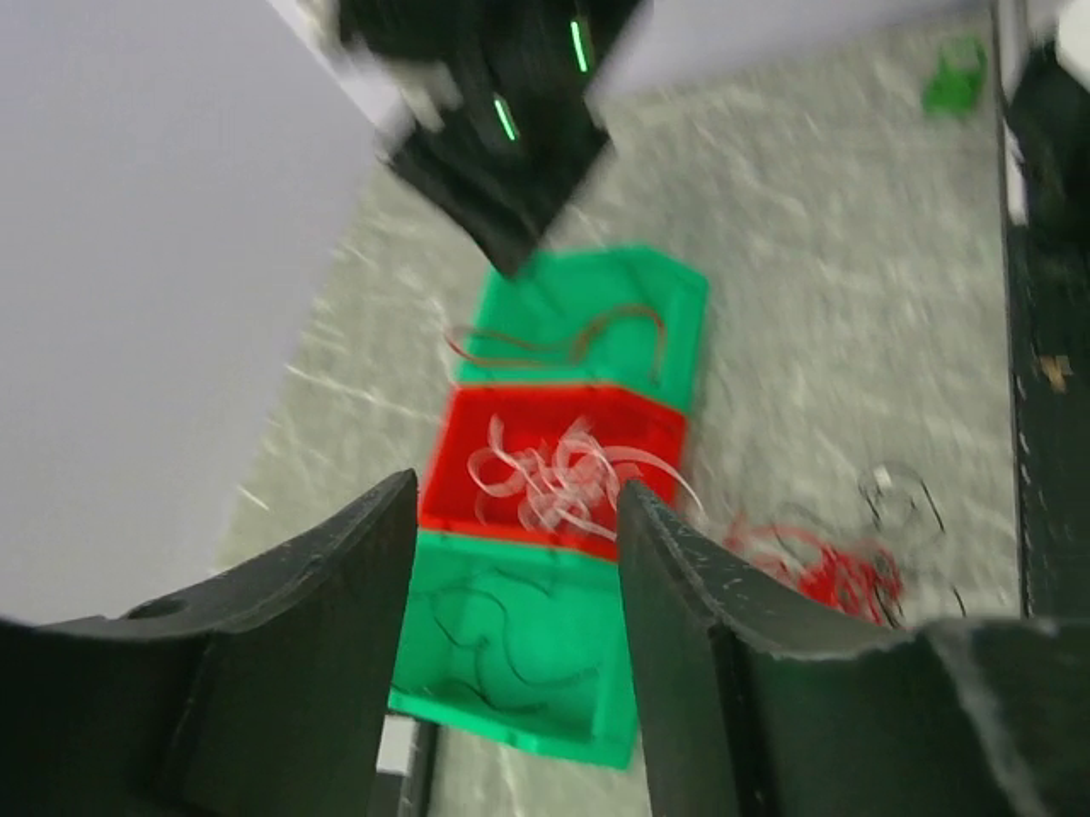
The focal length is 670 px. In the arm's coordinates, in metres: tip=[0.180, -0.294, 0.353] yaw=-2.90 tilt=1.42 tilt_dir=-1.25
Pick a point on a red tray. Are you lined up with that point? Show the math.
Red tray: at (535, 412)
Where the gripper would land if it went straight down: (779, 688)
Error right in the picture ≈ -0.145 m
Error up in the picture ≈ 0.204 m
Picture right, in the arm's axes = (cos(yaw), sin(yaw)) = (cos(-2.90), sin(-2.90)) = (-0.971, -0.239)
Picture up, in the arm's axes = (-sin(yaw), cos(yaw)) = (0.239, -0.971)
Move = error right × picture right + error up × picture up = -0.145 × (-0.971, -0.239) + 0.204 × (0.239, -0.971) = (0.190, -0.163) m
Goal = tip + move = (0.180, -0.294) + (0.190, -0.163) = (0.370, -0.457) m
Distance to move = √(0.190² + (-0.163)²) = 0.250 m
Lined up (within 0.02 m)? 0.250 ≥ 0.02, so no
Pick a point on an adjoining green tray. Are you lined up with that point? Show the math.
Adjoining green tray: at (513, 656)
Where the gripper would land if it went straight down: (779, 688)
Error right in the picture ≈ -0.187 m
Error up in the picture ≈ 0.031 m
Picture right, in the arm's axes = (cos(yaw), sin(yaw)) = (cos(-2.90), sin(-2.90)) = (-0.971, -0.239)
Picture up, in the arm's axes = (-sin(yaw), cos(yaw)) = (0.239, -0.971)
Move = error right × picture right + error up × picture up = -0.187 × (-0.971, -0.239) + 0.031 × (0.239, -0.971) = (0.189, 0.015) m
Goal = tip + move = (0.180, -0.294) + (0.189, 0.015) = (0.369, -0.279) m
Distance to move = √(0.189² + 0.015²) = 0.190 m
Lined up (within 0.02 m)? 0.190 ≥ 0.02, so no
